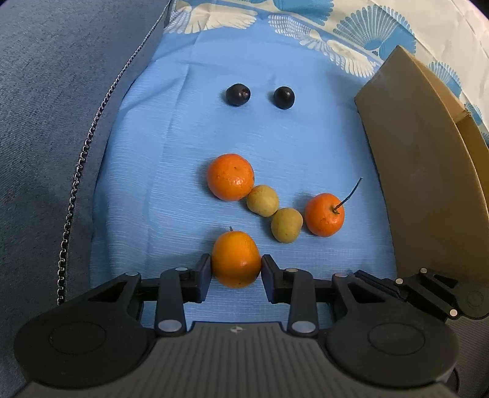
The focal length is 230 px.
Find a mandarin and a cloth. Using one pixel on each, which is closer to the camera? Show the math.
Mandarin: at (236, 259), depth ≈ 13.7 cm
Cloth: at (171, 129), depth ≈ 20.7 cm
Compare the depths: 13.7 < 20.7
Closer: mandarin
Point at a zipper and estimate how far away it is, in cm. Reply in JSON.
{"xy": [79, 168], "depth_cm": 13.6}
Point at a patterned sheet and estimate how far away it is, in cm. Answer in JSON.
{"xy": [336, 28], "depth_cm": 36.1}
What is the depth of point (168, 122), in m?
0.208
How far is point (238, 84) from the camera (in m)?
0.226
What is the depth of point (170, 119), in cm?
21.0
